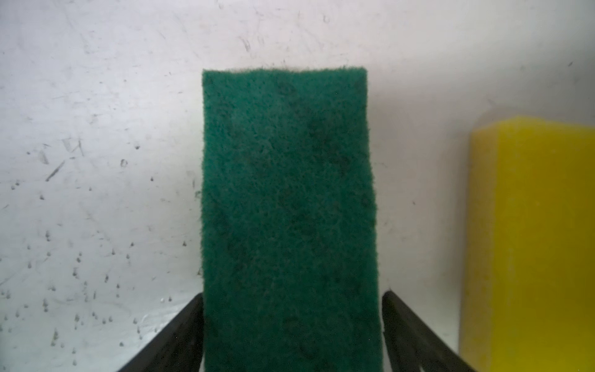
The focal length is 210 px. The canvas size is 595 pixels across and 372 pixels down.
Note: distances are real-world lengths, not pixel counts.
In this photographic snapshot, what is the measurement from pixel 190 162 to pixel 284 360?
0.089m

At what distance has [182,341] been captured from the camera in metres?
0.072

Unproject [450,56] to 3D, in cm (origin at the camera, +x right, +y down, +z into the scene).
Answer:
(8.2, -6.4, 11.2)

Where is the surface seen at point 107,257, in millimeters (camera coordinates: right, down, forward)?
(-89, 33, 98)

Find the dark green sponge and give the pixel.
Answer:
(290, 210)

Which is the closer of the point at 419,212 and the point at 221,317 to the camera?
the point at 221,317

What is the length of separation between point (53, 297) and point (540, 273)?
0.697ft

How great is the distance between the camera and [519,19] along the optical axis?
0.378 feet

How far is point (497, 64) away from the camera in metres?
0.113

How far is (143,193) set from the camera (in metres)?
0.100

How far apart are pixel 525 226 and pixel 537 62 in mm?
90

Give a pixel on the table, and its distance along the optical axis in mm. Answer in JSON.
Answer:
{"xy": [96, 129], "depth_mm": 102}

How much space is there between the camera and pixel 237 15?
4.27 inches

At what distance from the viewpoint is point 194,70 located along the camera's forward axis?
0.346 ft

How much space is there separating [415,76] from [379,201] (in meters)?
0.065

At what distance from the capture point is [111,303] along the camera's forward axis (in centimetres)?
9.7

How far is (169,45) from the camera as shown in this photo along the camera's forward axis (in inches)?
4.17
